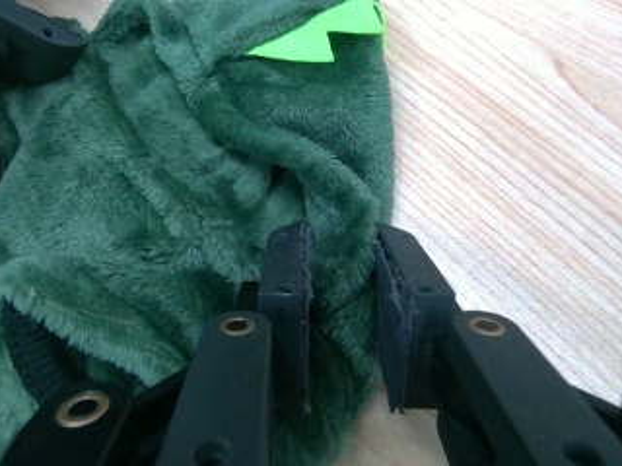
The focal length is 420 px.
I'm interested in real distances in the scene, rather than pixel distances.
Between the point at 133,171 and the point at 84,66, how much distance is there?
0.059 m

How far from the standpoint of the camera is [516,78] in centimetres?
13.0

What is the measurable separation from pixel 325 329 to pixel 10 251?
0.067 metres

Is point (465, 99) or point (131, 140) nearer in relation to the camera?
point (131, 140)

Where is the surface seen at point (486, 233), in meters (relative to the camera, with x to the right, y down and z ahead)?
(0.047, 0.000, 0.115)

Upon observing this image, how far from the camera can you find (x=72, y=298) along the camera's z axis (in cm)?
7.7

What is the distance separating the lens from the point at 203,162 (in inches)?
4.11

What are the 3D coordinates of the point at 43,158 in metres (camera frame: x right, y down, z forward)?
(-0.063, -0.018, 0.097)

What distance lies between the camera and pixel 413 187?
0.122 m

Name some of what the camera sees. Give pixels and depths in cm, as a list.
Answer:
- green fleece [339, 263]: 8.9 cm

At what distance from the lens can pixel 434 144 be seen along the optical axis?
0.126 m

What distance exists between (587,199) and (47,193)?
13.5 cm

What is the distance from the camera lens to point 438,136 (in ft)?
0.416

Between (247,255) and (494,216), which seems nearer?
(247,255)

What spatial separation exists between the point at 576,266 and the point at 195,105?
107mm

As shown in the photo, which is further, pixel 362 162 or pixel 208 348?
pixel 362 162

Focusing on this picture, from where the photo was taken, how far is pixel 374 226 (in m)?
0.091

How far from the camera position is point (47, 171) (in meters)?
0.095
